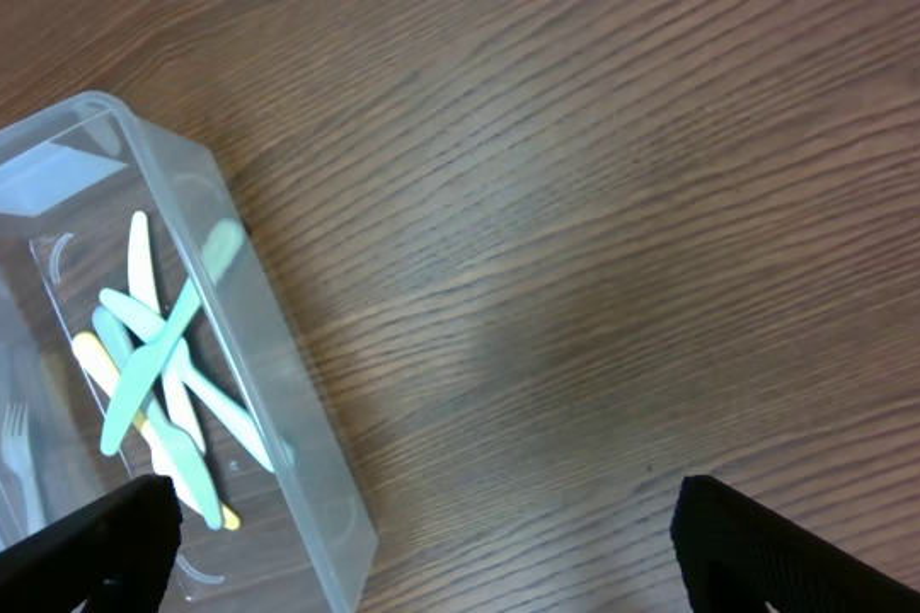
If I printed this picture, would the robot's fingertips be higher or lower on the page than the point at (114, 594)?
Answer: Higher
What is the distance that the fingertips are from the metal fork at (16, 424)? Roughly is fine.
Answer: 39 cm
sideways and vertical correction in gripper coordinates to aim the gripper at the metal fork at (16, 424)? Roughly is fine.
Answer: 27 cm to the left and 16 cm down
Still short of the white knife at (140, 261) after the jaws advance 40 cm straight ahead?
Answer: No
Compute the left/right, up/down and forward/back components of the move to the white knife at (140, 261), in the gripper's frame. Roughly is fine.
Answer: 19 cm to the left, 6 cm down and 28 cm forward
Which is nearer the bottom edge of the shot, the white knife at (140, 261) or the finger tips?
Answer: The finger tips
